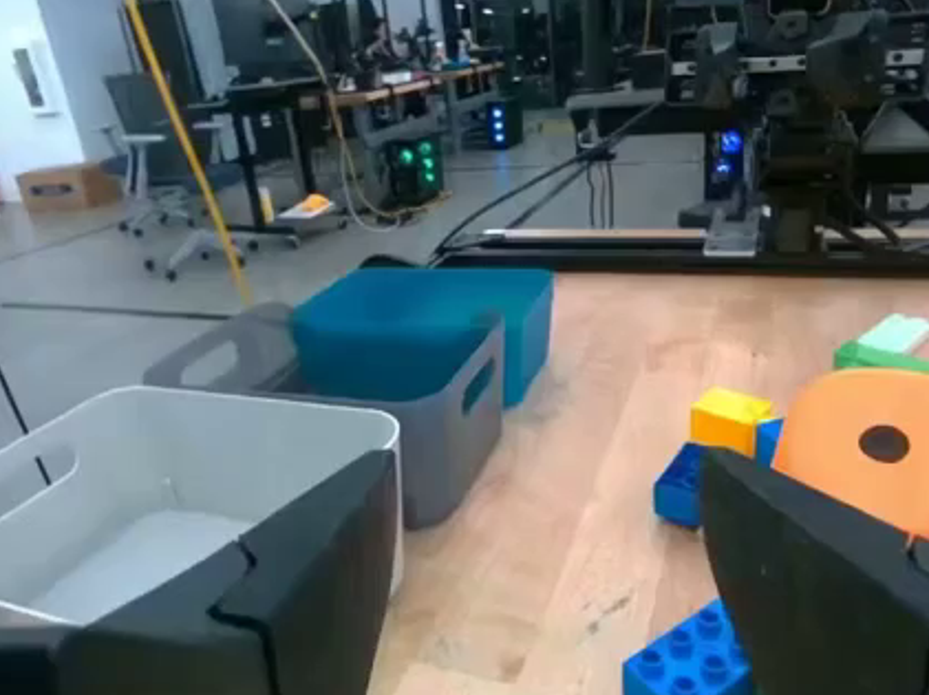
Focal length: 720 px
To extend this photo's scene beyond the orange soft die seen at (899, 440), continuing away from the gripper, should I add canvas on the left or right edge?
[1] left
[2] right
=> 2
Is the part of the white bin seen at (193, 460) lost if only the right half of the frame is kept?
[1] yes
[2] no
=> 1
